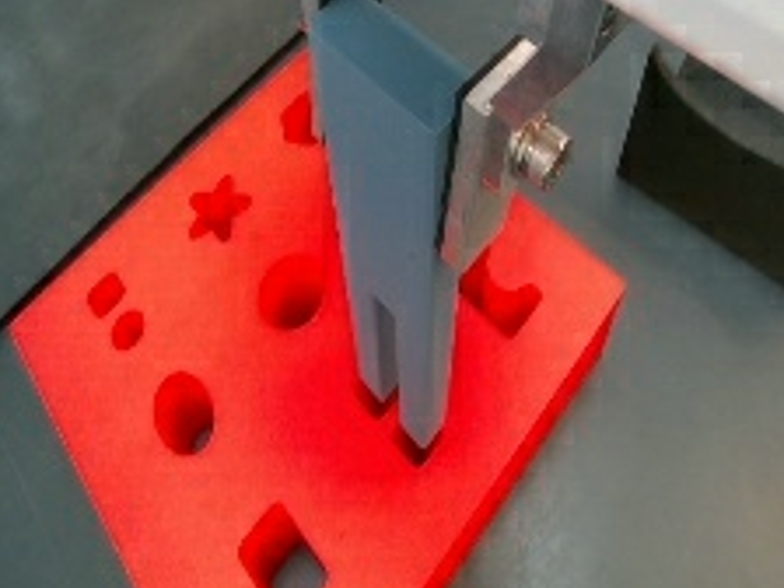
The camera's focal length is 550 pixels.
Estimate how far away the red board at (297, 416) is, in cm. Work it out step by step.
True span ≈ 23.8 cm
Edge pixels: (74, 267), (473, 533)
Apparent span = √((473 − 74)² + (533 − 267)²) = 480 px
Distance from the camera = focal length × true span / apparent span = 550 × 23.8 / 480 = 27.3 cm
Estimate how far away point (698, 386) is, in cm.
28.5
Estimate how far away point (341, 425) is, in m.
0.247
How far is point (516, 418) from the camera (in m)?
0.239
